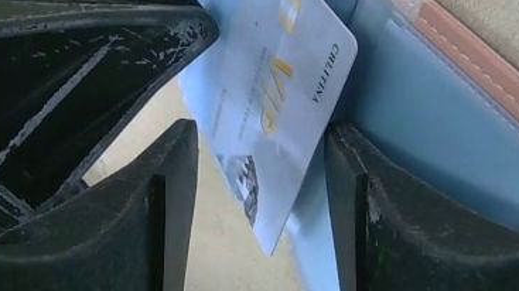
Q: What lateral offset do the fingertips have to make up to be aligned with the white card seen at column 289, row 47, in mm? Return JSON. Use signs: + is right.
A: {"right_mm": 7}
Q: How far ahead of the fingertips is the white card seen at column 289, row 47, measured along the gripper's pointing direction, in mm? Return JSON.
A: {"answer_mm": 13}
